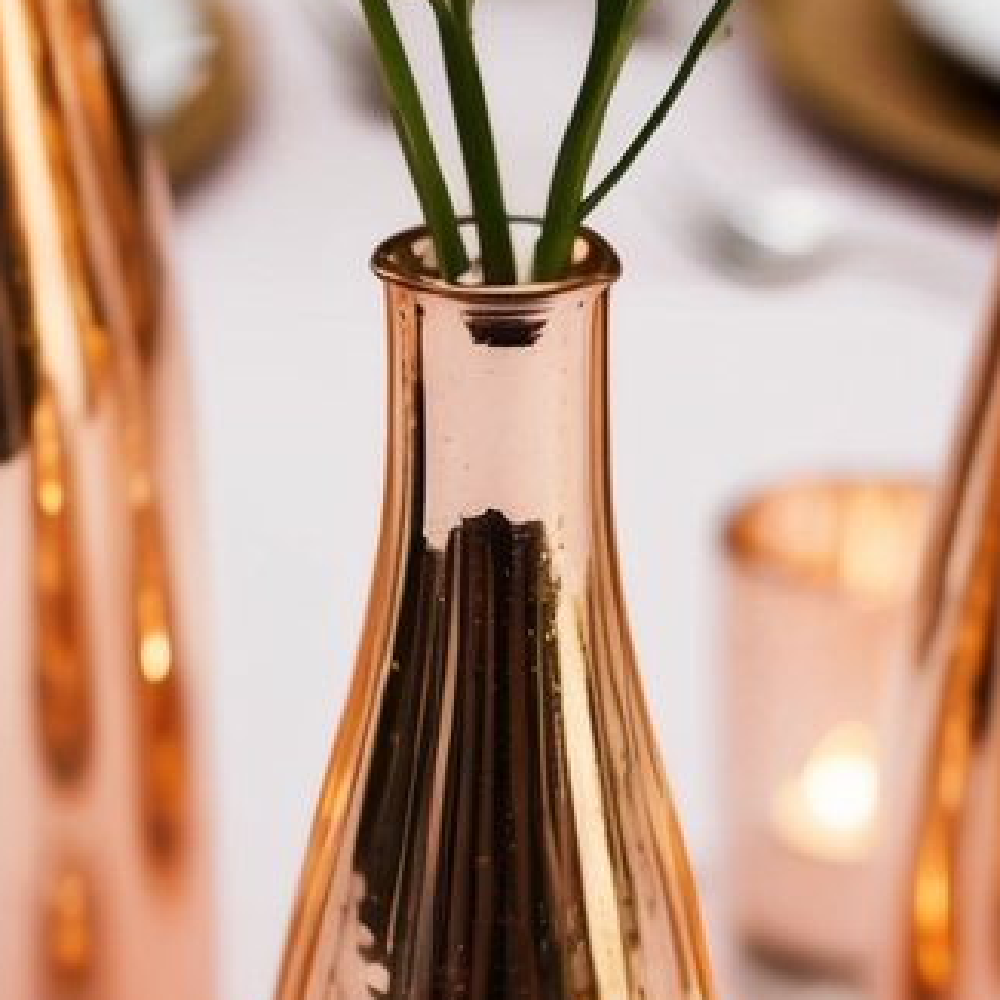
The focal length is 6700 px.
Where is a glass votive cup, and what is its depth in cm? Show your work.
Pixel: (814, 710)
Edges: (796, 967), (829, 476)
Apparent size = √((829 − 796)² + (967 − 476)²) = 492 px
Physical size ≈ 8.9 cm
Depth = focal length × physical size / apparent size = 6700 × 8.9 / 492 = 121.2 cm
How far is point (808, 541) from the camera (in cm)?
124.1
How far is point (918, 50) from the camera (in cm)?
155.6
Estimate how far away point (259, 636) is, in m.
1.339
